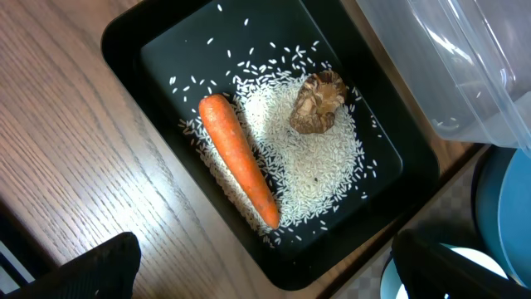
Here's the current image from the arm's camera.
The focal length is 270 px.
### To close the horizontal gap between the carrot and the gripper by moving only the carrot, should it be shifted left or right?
Right.

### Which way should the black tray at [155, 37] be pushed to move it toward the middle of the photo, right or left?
Right.

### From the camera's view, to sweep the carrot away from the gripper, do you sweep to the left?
Yes.

